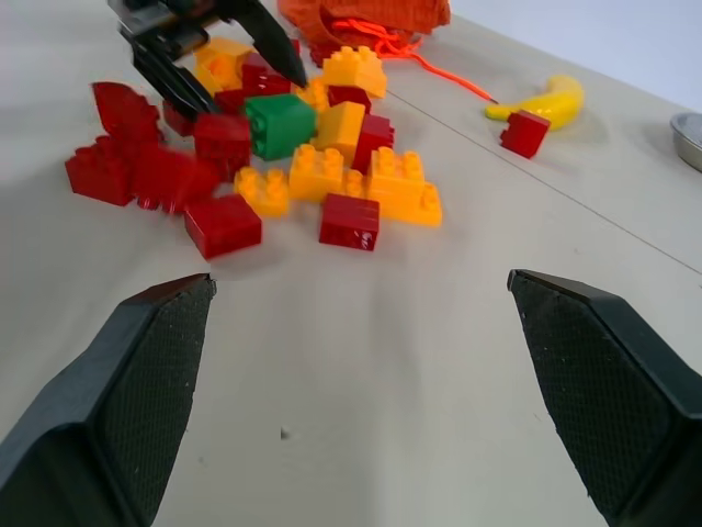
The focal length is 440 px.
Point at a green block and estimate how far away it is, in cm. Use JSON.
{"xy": [281, 120], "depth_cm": 27.0}
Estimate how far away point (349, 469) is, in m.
0.15
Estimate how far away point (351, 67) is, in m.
0.33
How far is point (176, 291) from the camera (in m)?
0.08
